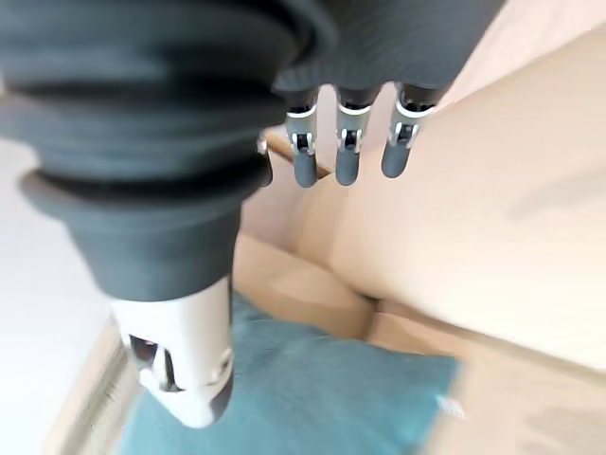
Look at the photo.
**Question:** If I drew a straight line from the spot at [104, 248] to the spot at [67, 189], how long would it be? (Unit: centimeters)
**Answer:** 1.2

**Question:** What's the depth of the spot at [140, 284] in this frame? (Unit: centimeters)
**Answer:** 6.2

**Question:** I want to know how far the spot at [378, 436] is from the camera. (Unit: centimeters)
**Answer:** 30.3

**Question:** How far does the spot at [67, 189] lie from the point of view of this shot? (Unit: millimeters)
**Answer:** 50

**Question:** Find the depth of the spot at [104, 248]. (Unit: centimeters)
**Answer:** 5.6

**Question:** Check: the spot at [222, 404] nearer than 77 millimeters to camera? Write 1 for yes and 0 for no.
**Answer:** 0

